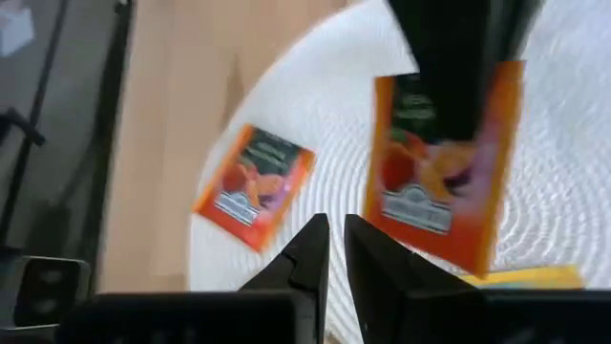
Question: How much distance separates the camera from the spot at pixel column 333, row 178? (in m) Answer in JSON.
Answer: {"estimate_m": 0.205}

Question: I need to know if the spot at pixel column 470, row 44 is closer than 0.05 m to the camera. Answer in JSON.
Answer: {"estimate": false}

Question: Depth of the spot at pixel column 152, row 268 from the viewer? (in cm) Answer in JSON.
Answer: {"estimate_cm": 21.7}

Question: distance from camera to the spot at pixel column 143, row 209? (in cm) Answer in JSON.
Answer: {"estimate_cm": 23.8}

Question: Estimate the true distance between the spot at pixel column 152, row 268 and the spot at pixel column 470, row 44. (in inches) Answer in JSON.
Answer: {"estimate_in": 9.0}

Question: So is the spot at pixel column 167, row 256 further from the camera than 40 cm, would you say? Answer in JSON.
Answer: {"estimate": false}

